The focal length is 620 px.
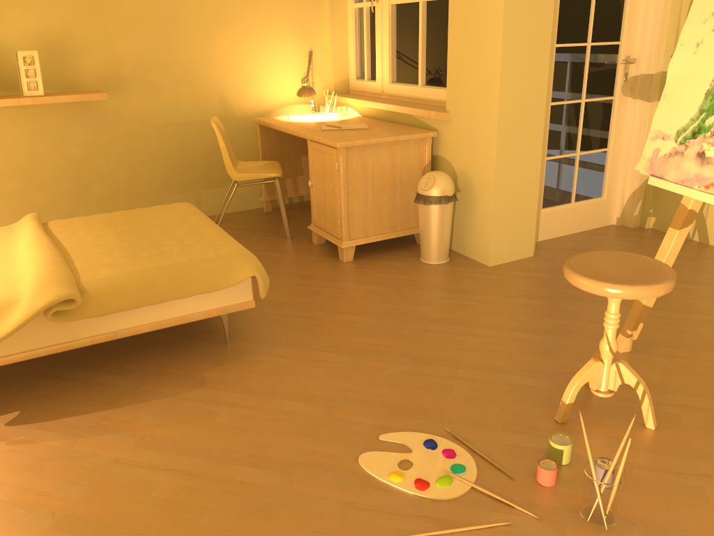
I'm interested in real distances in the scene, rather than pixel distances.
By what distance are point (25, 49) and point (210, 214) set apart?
1616 mm

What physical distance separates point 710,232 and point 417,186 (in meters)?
1.85

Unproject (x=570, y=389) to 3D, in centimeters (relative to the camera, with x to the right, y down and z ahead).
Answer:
(74, 42, 213)

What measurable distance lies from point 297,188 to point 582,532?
11.9 ft

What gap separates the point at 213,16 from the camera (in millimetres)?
4344

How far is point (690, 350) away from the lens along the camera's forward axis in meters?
2.62

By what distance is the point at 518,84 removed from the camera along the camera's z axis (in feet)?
10.8

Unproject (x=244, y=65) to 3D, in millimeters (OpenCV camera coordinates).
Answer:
(-829, -1490, 4550)

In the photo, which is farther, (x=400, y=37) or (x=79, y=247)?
(x=400, y=37)

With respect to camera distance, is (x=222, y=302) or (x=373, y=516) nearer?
(x=373, y=516)

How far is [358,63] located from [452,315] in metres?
2.58

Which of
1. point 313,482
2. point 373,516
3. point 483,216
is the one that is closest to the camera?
point 373,516

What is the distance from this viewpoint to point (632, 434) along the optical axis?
209cm

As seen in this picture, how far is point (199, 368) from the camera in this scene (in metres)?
2.58

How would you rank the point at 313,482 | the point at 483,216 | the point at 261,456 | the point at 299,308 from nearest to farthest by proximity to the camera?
1. the point at 313,482
2. the point at 261,456
3. the point at 299,308
4. the point at 483,216

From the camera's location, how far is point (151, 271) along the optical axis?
2.46m

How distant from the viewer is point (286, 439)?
6.92ft

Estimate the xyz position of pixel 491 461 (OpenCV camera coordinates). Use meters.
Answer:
(0.43, 0.61, 1.96)

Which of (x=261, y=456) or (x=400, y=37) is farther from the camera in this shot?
(x=400, y=37)

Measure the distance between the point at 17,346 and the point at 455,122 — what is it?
254cm

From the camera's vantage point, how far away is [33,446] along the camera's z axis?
2106 mm

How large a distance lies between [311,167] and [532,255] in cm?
146

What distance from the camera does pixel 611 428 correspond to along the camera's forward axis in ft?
6.95
